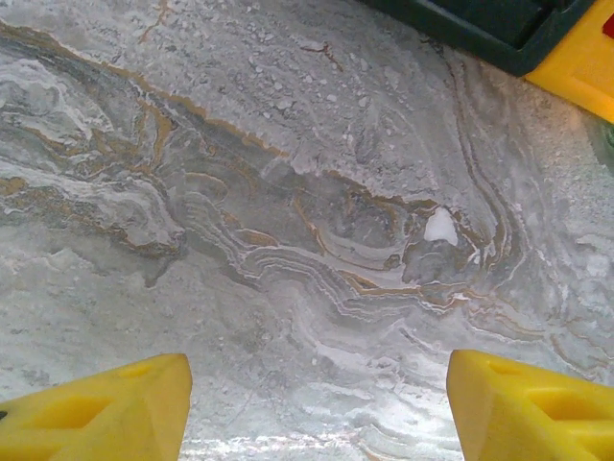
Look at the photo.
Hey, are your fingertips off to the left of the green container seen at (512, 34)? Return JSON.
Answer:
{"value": true}
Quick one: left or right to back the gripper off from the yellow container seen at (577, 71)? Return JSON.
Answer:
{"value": "left"}
